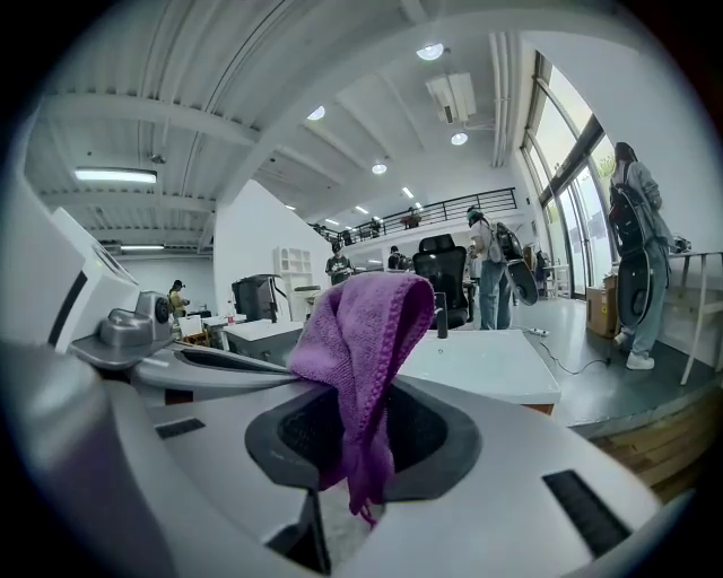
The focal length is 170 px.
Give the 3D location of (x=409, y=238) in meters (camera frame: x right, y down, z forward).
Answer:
(1.565, -1.841, 5.794)

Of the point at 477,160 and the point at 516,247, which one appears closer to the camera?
the point at 516,247

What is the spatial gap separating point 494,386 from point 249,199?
4356 mm

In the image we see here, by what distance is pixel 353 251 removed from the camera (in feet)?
22.49

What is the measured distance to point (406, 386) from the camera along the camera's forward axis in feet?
0.27

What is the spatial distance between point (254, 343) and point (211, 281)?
16.028 feet

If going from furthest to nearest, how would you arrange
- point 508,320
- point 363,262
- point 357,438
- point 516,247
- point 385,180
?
1. point 363,262
2. point 385,180
3. point 508,320
4. point 516,247
5. point 357,438

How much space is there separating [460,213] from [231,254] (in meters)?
6.28

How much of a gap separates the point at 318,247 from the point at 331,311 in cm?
524.5

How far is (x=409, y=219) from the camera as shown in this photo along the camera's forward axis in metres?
5.89

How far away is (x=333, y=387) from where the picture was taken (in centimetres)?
8.5

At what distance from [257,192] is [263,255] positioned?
149.9cm

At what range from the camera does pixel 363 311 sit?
0.10 metres

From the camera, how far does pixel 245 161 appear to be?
1538 mm

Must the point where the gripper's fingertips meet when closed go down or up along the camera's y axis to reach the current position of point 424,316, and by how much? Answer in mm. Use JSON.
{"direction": "up", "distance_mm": 38}

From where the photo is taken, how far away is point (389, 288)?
90mm

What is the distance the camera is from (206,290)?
149.94 inches

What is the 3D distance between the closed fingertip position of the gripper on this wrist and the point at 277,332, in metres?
1.12

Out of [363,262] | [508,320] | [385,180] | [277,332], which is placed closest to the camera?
[277,332]

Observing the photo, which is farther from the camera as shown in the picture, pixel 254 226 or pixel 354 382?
pixel 254 226

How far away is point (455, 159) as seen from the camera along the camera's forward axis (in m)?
4.46

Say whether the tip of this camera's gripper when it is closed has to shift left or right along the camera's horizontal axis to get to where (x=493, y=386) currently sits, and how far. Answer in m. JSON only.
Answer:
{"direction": "right", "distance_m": 0.268}

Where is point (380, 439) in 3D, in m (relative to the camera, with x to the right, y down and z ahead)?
(0.009, 0.094, 0.087)

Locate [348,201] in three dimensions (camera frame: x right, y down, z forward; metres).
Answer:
(-0.652, -3.473, 6.170)

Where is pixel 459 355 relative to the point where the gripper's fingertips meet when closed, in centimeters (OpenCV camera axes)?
(28.6, 13.9, 34.6)

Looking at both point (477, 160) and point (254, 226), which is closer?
point (254, 226)
